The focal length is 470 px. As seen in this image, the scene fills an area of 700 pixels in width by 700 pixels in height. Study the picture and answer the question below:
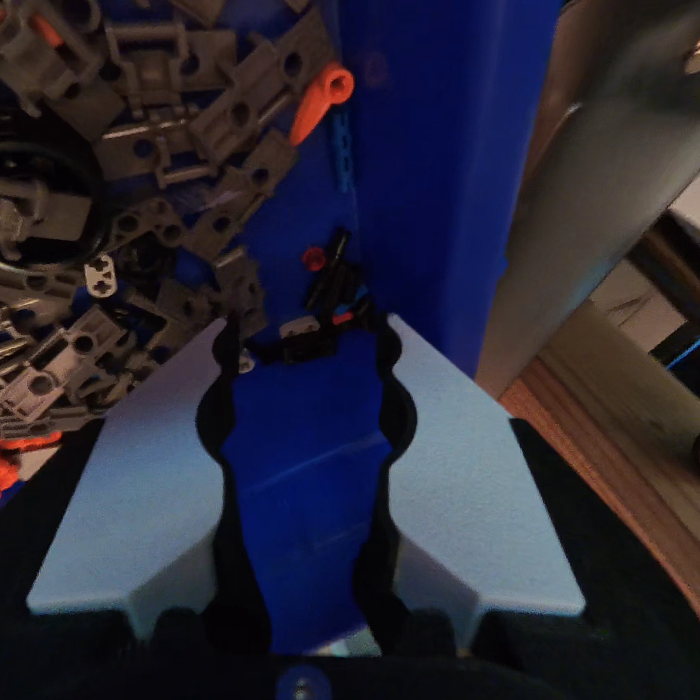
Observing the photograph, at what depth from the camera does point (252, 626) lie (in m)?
0.132

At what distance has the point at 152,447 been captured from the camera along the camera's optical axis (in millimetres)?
82

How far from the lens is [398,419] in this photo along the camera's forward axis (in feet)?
0.333

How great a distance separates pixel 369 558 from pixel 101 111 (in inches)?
5.31

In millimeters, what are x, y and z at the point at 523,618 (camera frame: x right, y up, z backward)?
(22, -35, -61)

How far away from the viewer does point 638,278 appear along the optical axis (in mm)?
2012

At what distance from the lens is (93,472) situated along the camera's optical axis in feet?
0.248

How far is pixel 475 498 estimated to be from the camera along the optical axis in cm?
7.7

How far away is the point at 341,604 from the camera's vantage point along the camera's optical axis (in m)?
0.141

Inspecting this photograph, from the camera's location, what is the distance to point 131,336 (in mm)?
142

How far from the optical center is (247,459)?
16.5 centimetres

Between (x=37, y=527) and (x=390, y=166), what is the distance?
10.7 cm

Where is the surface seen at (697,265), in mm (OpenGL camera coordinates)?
(177, 43, -265)

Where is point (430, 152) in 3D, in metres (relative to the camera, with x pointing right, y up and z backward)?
(0.016, 0.041, -0.103)
